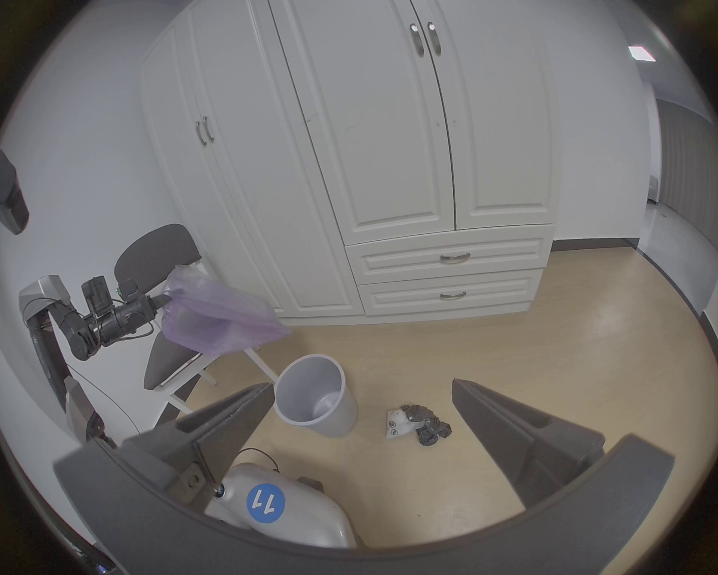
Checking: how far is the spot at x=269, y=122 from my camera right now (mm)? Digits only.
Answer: 472
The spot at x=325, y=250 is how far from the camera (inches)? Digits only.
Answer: 29.4
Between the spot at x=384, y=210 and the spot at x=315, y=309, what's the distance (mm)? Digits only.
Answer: 593
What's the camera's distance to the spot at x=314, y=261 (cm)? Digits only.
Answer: 78.7
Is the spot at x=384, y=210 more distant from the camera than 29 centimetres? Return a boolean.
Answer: True
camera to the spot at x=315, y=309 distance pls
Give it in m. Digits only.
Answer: 0.967
